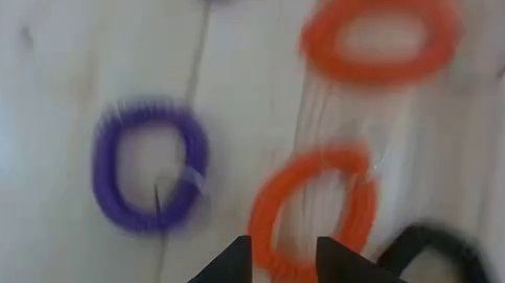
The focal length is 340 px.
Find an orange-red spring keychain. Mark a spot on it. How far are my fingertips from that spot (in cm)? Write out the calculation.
Where the fingertips would meet: at (286, 247), depth: about 10.9 cm
Orange-red spring keychain: at (363, 72), depth: about 13.5 cm
Forward = object depth - fingertip depth = 13.5 - 10.9 = 2.6 cm
Right of the fingertips: about 3.3 cm
Down from the fingertips: about -6.5 cm
Distance = sqrt(forward^2 + right^2 + down^2) = sqrt(2.6^2 + 3.3^2 + (-6.5)^2) = 7.7 cm
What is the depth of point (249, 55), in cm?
14.3
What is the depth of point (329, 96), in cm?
14.0
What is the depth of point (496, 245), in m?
0.13
